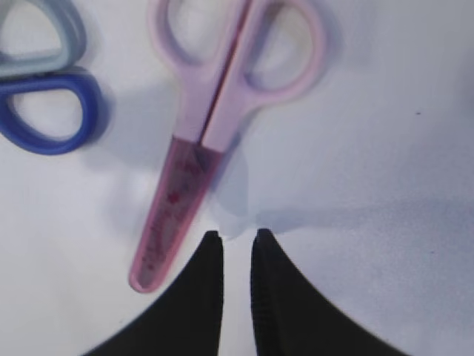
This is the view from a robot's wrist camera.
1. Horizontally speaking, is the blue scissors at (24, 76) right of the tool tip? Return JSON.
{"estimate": false}
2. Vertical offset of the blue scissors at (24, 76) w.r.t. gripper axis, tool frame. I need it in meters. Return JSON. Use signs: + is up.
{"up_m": 0.051}
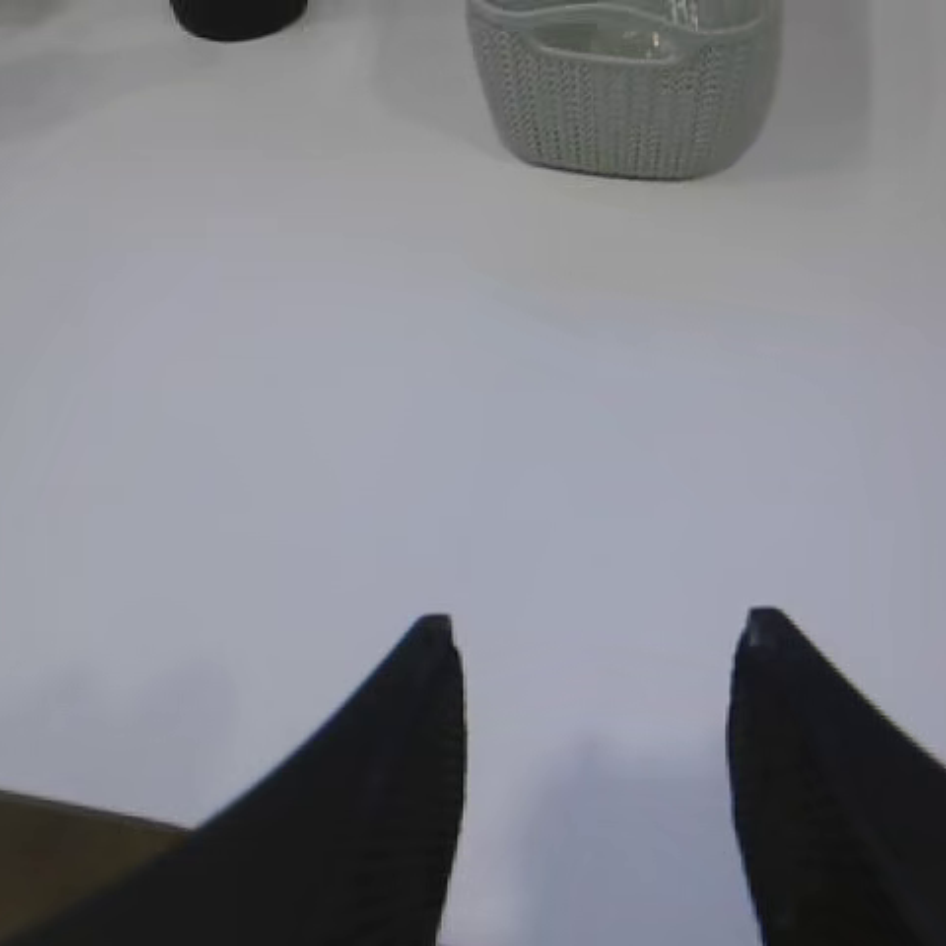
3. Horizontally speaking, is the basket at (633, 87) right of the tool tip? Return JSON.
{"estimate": true}
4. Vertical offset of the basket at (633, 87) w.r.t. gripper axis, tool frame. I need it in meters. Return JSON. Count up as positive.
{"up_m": 0.034}
